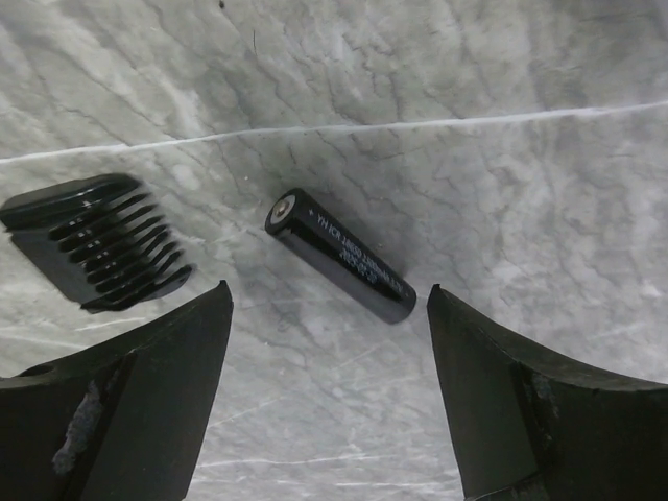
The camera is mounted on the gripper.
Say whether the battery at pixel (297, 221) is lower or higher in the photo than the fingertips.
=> In the photo, the battery at pixel (297, 221) appears higher than the fingertips.
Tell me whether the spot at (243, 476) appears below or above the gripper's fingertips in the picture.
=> In the picture, the spot at (243, 476) is below the gripper's fingertips.
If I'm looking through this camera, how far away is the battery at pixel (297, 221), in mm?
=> Looks like 128 mm.
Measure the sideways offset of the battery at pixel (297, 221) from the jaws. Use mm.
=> 8 mm left, approximately.
